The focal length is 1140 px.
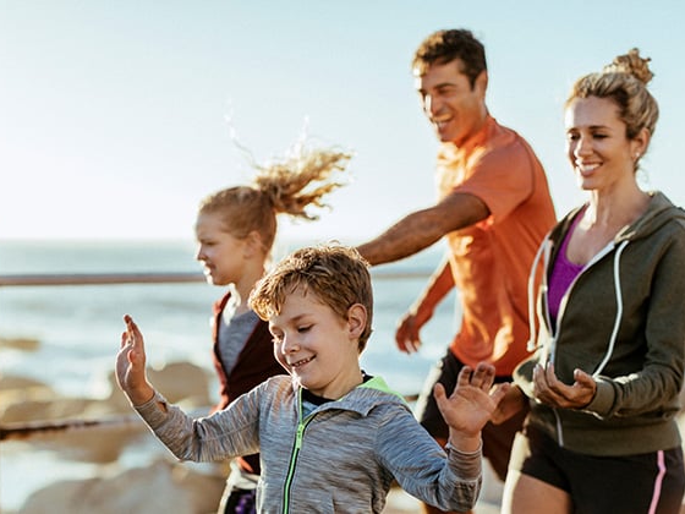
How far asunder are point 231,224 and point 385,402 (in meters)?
0.98

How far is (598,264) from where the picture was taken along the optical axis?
103 inches

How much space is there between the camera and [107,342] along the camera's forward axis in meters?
30.8

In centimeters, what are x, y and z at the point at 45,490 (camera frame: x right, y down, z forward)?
(-337, 265, 1279)

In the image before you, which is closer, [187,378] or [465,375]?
[465,375]

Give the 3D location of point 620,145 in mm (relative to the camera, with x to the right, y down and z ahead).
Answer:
(637, -256, 2624)

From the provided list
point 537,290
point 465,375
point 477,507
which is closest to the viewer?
point 465,375

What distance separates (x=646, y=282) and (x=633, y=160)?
0.31 m

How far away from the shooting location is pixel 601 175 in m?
2.65

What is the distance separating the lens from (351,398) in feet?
6.76

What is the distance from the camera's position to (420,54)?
3.29 m

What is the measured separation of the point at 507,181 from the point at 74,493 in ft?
35.3

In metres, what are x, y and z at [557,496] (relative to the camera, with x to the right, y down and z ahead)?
(0.51, 0.57, 2.71)

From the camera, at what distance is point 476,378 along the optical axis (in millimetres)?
1773

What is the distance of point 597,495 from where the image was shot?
2.62 metres

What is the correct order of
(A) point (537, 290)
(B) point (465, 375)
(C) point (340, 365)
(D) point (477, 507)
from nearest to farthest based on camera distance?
(B) point (465, 375) → (C) point (340, 365) → (A) point (537, 290) → (D) point (477, 507)

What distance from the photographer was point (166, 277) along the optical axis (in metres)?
3.84

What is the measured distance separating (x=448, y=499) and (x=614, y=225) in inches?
43.2

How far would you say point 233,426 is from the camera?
2.21 m

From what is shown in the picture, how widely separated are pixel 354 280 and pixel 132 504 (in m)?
10.9

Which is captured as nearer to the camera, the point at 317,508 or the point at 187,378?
the point at 317,508

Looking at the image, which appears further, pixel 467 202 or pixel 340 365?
pixel 467 202

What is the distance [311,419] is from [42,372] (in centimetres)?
2558
